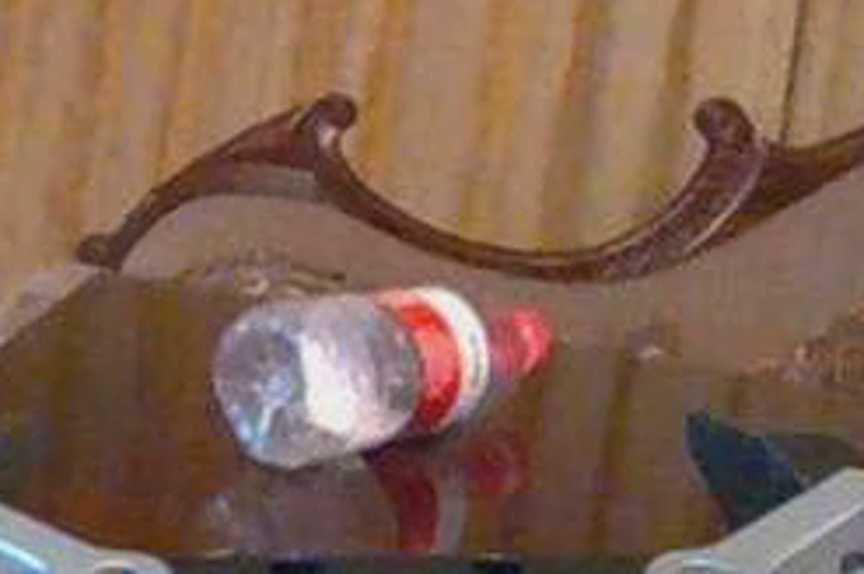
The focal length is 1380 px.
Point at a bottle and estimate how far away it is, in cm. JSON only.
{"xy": [327, 379], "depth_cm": 52.7}
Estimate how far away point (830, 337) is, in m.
1.77
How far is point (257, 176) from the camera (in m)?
1.99
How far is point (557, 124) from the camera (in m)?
2.48
